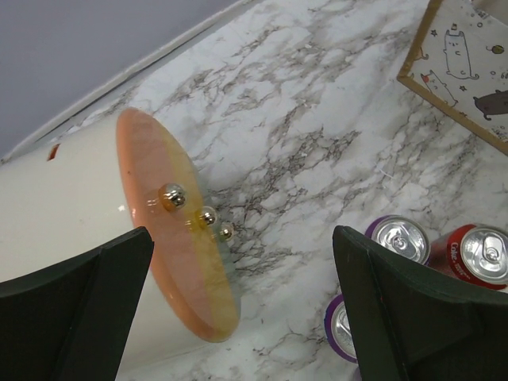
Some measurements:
Q1. Please report the distance between the fingertips and the red can near 470,254. [inches] A rough figure will do. Digits only.
A1. 10

Q2. How far away from the fingertips is the purple can near 398,233 in inches? A rough figure will do. Digits only.
A2. 8

